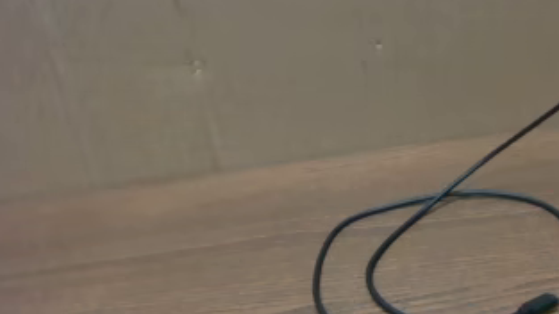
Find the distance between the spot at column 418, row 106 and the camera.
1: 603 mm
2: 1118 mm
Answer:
1: 603 mm
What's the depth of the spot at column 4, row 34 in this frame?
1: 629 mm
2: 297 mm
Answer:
1: 629 mm
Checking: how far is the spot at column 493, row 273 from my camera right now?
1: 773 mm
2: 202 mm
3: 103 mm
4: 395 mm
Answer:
4: 395 mm
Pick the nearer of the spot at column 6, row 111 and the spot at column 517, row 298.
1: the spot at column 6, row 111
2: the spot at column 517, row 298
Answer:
2: the spot at column 517, row 298
